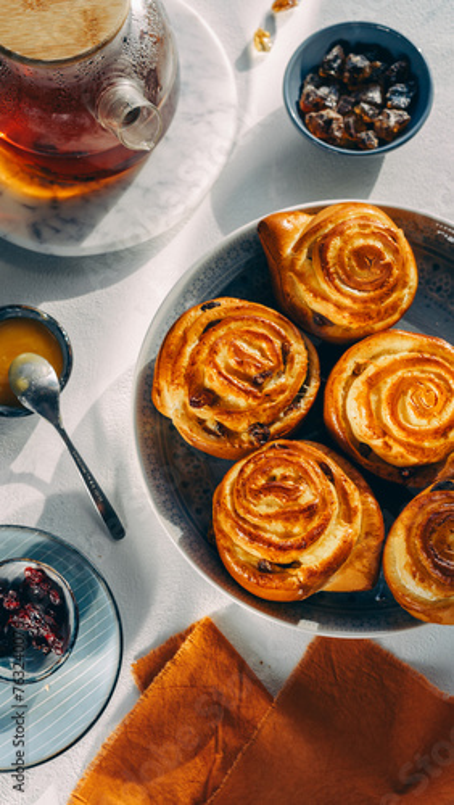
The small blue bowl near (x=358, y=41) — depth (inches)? 24.9
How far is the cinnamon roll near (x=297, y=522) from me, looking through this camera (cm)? 55.8
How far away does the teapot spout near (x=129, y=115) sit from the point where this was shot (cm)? 54.3
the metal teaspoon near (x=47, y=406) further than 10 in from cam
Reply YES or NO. YES
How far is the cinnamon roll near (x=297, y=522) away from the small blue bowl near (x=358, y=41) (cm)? 28.6
